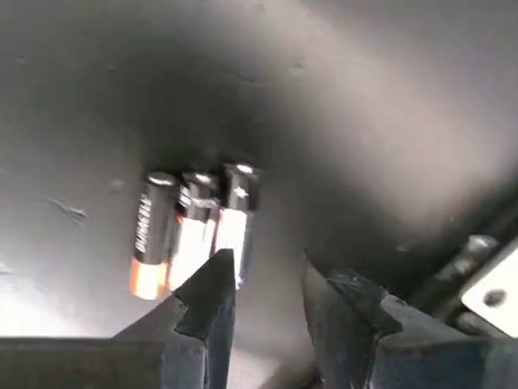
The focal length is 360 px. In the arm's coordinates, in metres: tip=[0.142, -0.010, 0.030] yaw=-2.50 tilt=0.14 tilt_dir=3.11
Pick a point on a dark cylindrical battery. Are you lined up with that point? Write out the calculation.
Dark cylindrical battery: pixel (200, 186)
Going straight down, the gripper lands at: (251, 228)
Error right in the picture ≈ -0.017 m
Error up in the picture ≈ 0.015 m
Picture right, in the arm's axes = (cos(yaw), sin(yaw)) = (cos(-2.50), sin(-2.50)) = (-0.801, -0.598)
Picture up, in the arm's axes = (-sin(yaw), cos(yaw)) = (0.598, -0.801)
Move = error right × picture right + error up × picture up = -0.017 × (-0.801, -0.598) + 0.015 × (0.598, -0.801) = (0.023, -0.002) m
Goal = tip + move = (0.142, -0.010) + (0.023, -0.002) = (0.165, -0.012) m
Length of the move = √(0.023² + (-0.002)²) = 0.023 m
Lined up (within 0.02 m)? 0.023 ≥ 0.02, so no
